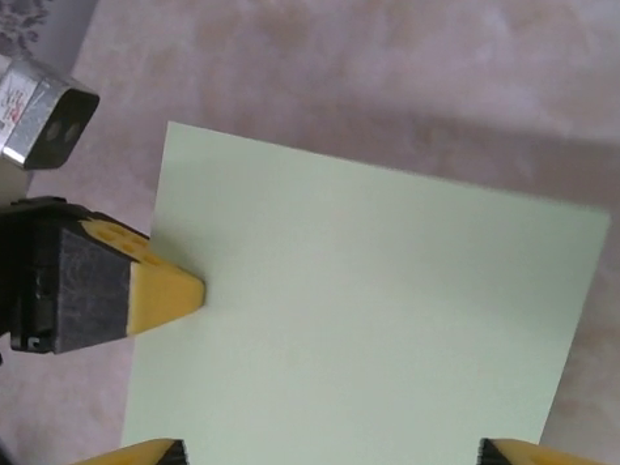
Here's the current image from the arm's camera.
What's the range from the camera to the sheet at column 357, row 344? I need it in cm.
Maybe 21.3 cm.
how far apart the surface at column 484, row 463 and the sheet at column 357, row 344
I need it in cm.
Close to 12.7 cm.
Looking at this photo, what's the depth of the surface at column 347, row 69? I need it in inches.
14.6 in or so.
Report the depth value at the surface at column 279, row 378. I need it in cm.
Roughly 23.3 cm from the viewpoint.
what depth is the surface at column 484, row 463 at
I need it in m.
0.086 m, roughly.
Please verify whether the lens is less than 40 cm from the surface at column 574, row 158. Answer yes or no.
yes
